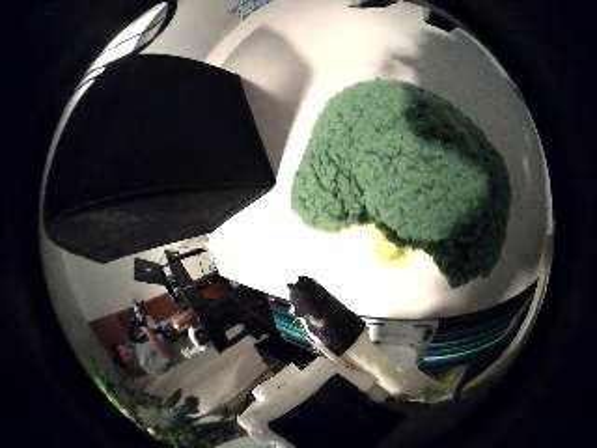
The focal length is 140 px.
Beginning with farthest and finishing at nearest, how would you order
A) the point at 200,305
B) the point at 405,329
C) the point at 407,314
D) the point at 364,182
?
the point at 200,305 > the point at 405,329 > the point at 407,314 > the point at 364,182

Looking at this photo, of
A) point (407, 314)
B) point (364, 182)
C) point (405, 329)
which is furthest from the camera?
point (405, 329)

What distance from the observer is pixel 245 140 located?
15.7 centimetres

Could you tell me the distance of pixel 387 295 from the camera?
0.415 ft

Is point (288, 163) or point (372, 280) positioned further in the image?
point (288, 163)

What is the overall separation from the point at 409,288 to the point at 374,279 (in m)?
0.041

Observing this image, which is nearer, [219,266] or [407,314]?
[407,314]

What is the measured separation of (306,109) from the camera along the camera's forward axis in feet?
0.447

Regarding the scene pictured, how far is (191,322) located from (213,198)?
2.666ft

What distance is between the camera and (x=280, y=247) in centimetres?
20.2

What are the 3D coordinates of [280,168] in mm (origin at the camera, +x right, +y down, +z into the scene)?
(-19, -67, 174)

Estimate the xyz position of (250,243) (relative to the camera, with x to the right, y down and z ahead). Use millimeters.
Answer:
(-79, 40, 242)

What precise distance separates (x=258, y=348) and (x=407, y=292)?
1512mm

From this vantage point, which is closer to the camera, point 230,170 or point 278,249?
point 230,170

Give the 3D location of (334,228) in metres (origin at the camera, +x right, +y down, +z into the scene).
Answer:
(0.019, 0.004, 0.067)

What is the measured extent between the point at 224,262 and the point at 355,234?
1.047 feet

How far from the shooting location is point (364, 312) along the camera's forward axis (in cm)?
14.5

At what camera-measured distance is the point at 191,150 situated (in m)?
0.101

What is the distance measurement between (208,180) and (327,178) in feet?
0.358

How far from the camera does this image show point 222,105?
13.9 centimetres

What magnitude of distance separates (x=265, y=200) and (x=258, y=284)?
0.169m

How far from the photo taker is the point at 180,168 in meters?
0.092

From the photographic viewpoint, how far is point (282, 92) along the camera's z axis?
5.80 inches
